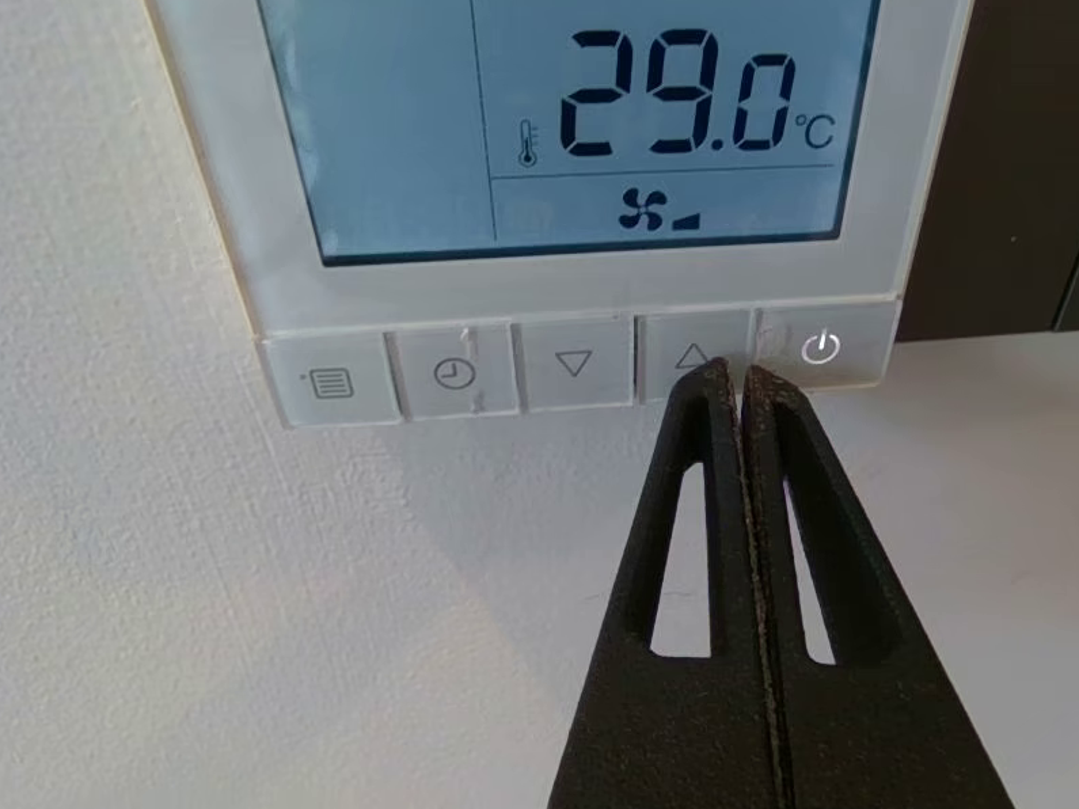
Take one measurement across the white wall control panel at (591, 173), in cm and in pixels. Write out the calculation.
Real size: about 8.7 cm
Edge pixels: (205, 173), (931, 173)
Apparent size = 931 - 205 = 726 px
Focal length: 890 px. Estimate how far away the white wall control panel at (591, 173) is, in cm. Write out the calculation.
Depth = focal length * real size / apparent size = 890 * 8.7 / 726 = 10.7 cm
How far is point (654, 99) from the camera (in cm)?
10.2
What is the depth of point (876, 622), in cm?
8.9
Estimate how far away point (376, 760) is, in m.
0.20
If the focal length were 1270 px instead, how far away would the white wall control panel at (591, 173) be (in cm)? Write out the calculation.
Depth = focal length * real size / apparent size = 1270 * 8.7 / 726 = 15.2 cm
